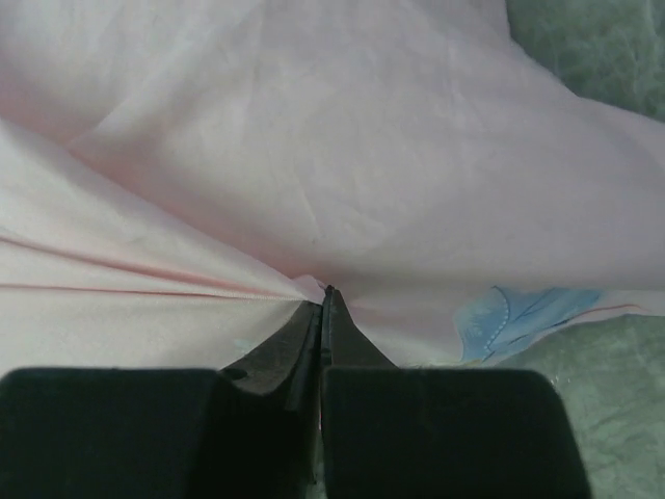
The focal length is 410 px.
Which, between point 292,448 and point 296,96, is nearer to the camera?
point 292,448

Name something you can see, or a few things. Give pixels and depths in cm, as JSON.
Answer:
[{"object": "pink pillowcase", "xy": [312, 135], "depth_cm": 21.6}]

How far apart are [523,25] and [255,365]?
0.278 meters

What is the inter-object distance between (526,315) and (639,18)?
7.08 inches

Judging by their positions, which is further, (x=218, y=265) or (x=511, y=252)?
(x=511, y=252)

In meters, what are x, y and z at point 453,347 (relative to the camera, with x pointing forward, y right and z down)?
(0.202, 0.056, 0.050)

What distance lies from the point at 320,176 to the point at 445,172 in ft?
0.211

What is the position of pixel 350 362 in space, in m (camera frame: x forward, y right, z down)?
(0.081, 0.002, 0.023)

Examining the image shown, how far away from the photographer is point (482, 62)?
0.724 feet

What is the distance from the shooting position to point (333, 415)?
32 mm

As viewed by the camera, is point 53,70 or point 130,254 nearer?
point 130,254

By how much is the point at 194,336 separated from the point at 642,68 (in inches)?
11.06

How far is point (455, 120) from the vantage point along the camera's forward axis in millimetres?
215

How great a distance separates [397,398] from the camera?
0.106ft

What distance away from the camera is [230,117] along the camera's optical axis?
21.6cm

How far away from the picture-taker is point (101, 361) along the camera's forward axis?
20.7 centimetres

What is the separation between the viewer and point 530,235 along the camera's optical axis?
0.208 meters

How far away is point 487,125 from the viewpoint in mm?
214
